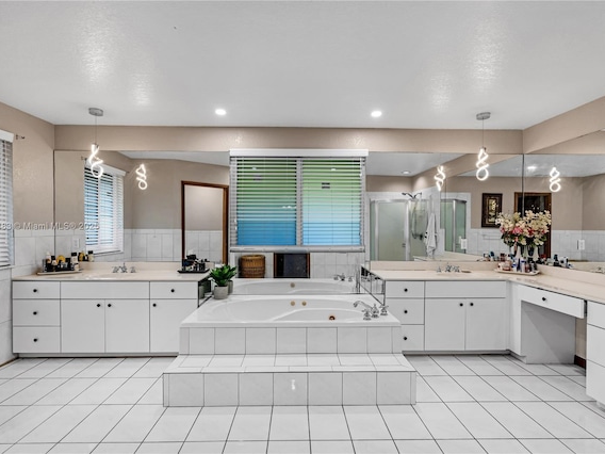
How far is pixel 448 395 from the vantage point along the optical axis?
2694 mm

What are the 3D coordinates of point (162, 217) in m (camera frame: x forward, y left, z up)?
(4.01, 1.56, 0.10)

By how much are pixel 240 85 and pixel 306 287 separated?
217 centimetres

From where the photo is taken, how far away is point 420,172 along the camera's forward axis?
13.4ft

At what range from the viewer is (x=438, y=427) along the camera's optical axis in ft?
7.42

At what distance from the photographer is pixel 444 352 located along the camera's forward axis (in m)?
3.56

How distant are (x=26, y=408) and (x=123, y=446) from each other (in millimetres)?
989

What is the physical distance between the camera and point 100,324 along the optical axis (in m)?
3.40

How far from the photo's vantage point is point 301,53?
91.7 inches

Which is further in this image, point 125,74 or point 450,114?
point 450,114

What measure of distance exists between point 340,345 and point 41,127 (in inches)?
145

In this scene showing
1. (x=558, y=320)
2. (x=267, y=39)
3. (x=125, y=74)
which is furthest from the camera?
(x=558, y=320)

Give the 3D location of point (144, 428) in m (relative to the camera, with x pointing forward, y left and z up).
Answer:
(2.25, 0.99, -1.26)

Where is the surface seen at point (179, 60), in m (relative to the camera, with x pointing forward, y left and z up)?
(2.43, 0.83, 1.13)

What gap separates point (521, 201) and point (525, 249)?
0.52 metres

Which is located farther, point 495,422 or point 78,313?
point 78,313

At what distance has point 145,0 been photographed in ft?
5.93

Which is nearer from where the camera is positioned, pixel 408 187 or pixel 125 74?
pixel 125 74

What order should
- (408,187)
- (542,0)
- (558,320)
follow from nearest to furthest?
(542,0) → (558,320) → (408,187)

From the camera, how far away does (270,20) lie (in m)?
1.98

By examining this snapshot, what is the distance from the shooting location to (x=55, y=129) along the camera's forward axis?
3.89 m

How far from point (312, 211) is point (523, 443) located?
2.75 meters

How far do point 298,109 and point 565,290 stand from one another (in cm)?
270
